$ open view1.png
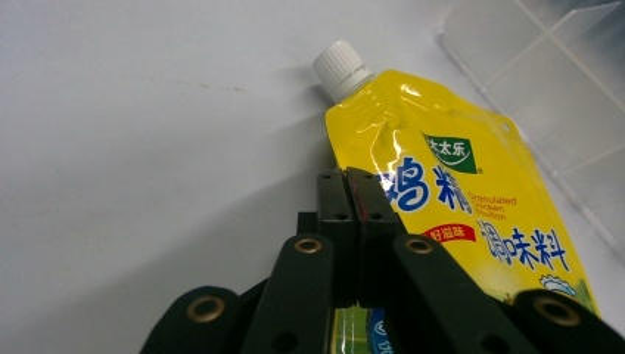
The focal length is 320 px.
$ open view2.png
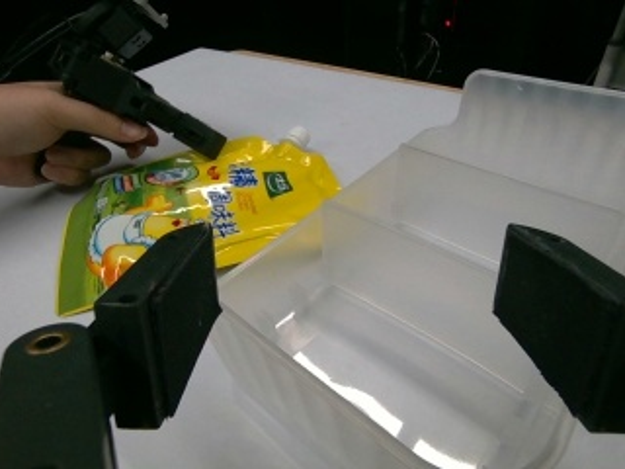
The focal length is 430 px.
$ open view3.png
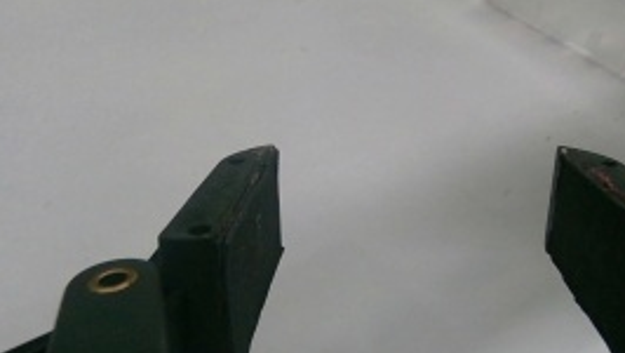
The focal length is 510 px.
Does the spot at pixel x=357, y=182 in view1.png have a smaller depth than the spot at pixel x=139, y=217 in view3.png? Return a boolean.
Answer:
True
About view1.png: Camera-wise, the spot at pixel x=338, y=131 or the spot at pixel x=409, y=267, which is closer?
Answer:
The spot at pixel x=409, y=267
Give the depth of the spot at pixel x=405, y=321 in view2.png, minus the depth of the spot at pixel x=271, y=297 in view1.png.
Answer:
17.4 cm
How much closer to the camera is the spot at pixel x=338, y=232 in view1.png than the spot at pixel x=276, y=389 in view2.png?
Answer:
7.9 cm
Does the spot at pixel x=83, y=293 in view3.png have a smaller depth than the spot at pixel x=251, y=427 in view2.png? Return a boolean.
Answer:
True
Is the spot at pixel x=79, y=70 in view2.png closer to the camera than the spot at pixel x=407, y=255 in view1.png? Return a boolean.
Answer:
False
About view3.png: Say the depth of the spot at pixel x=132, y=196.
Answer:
28.0 cm
